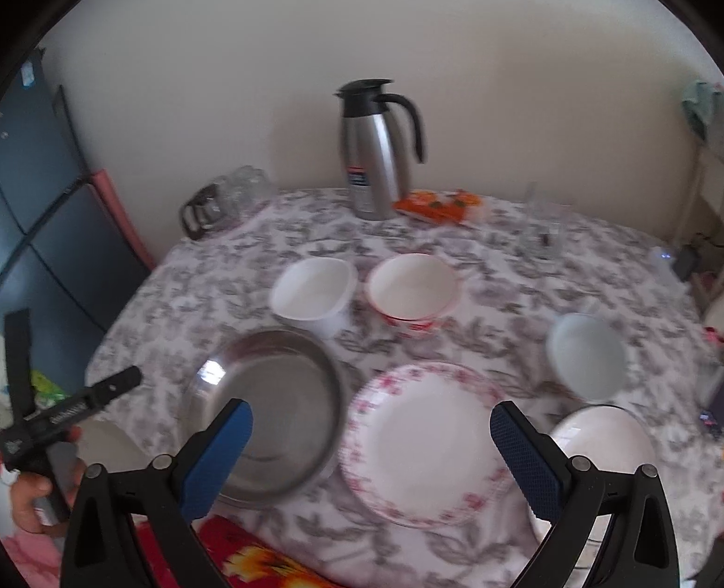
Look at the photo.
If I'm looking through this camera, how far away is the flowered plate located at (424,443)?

About 0.262 metres

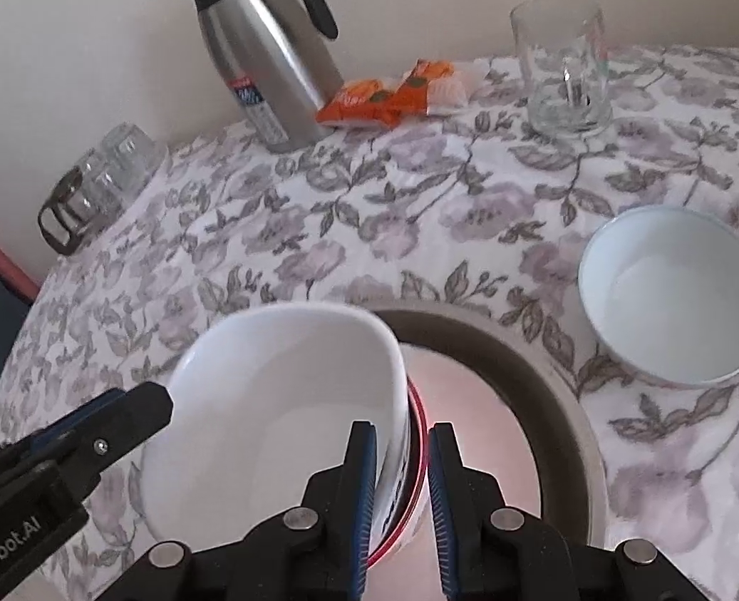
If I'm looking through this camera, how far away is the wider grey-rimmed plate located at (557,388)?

About 0.179 metres

